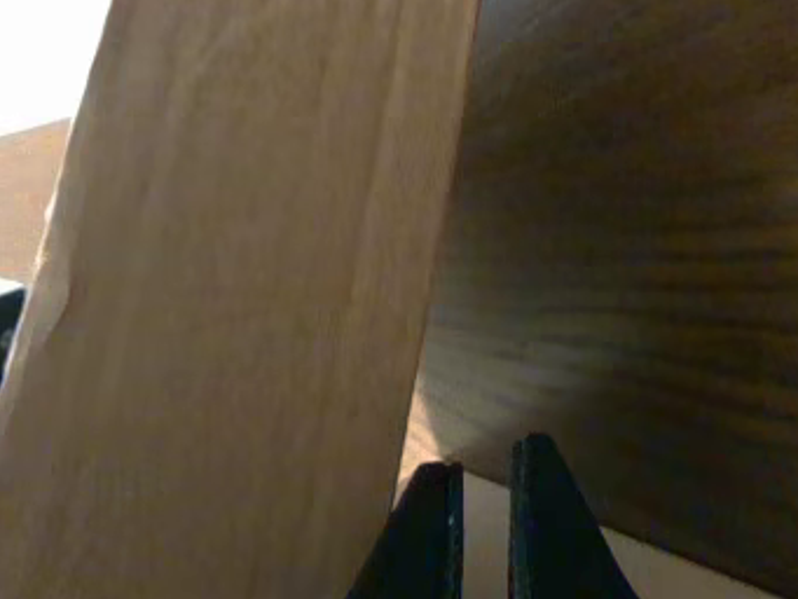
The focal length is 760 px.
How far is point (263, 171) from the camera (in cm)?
9.4
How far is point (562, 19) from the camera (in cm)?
12.6
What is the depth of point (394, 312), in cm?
10.1
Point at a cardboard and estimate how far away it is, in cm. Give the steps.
Pixel: (179, 506)
Opposite edges: (52, 218), (422, 321)
Size in the image = sqrt((422 - 52)^2 + (321 - 218)^2) = 384 px
Real size ≈ 4.6 cm
Distance from the camera = focal length * real size / size in the image = 760 * 4.6 / 384 = 9.1 cm
